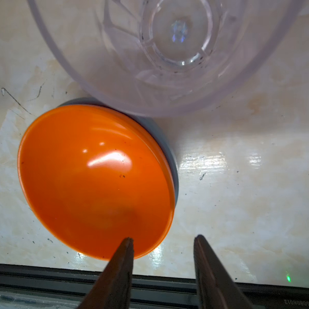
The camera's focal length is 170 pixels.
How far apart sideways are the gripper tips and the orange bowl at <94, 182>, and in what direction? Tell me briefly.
Looks like 0.060 m to the left.
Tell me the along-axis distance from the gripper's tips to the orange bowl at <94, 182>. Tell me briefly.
The orange bowl at <94, 182>: 0.066 m.
